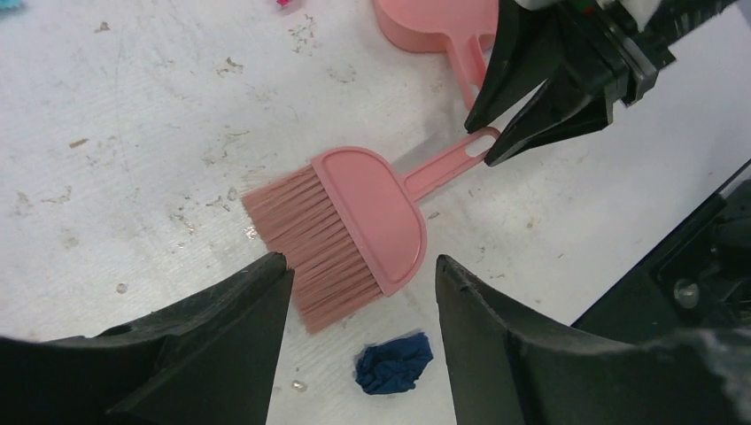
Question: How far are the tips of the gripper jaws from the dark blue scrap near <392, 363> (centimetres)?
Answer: approx 16.9 centimetres

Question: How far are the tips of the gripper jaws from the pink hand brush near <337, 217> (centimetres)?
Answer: approx 12.7 centimetres

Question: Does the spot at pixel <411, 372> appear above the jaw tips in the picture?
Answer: no

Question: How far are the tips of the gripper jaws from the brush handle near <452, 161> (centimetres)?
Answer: approx 16.0 centimetres

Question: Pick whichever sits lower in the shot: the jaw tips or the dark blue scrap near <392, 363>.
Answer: the dark blue scrap near <392, 363>

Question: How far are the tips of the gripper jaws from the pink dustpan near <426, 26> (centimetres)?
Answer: approx 25.7 centimetres

